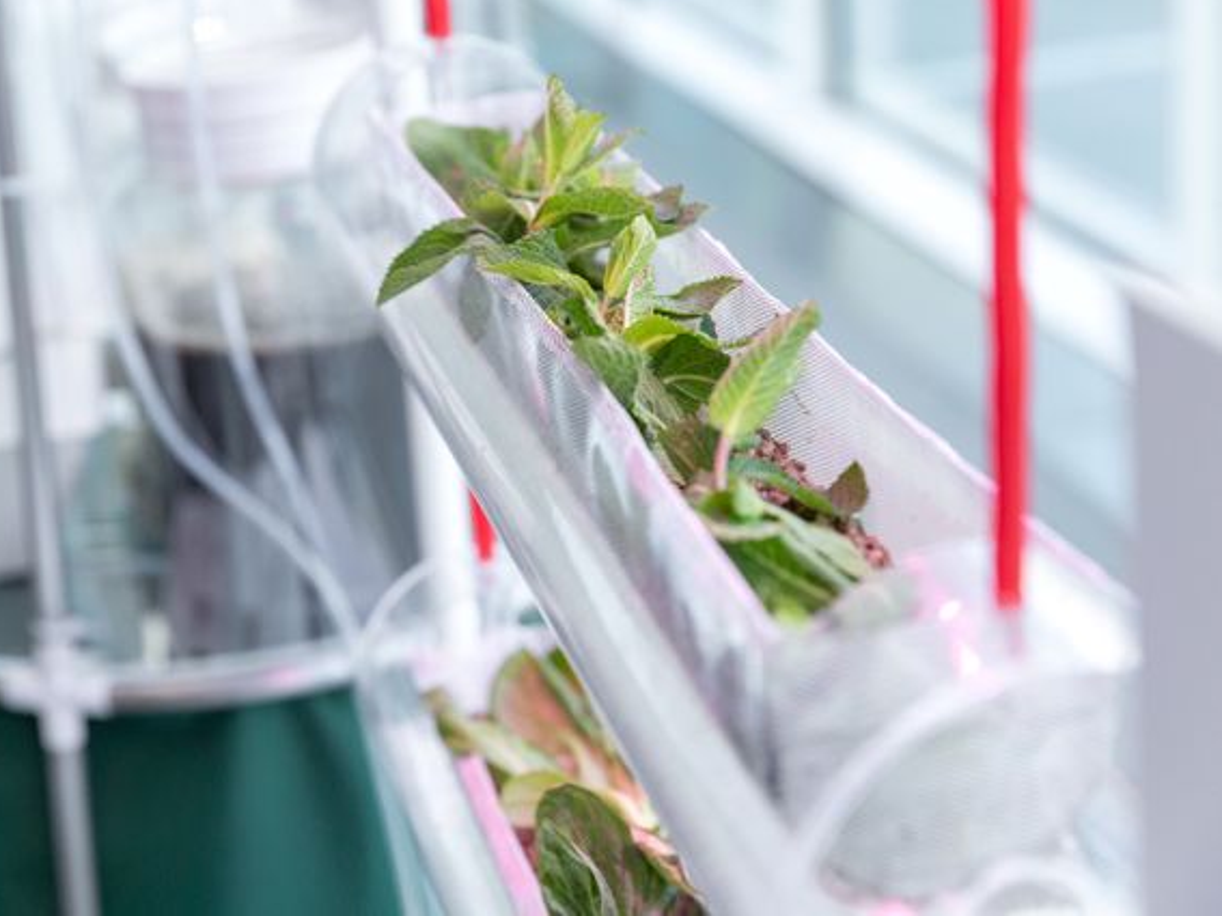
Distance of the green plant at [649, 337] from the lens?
About 3.8 feet.

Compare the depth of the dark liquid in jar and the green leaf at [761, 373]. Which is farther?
The dark liquid in jar.

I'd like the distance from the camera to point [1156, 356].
About 3.0 feet.

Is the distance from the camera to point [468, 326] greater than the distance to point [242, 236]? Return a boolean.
False

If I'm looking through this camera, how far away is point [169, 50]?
About 6.1 feet.

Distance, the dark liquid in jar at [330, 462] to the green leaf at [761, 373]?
About 2.5 feet.

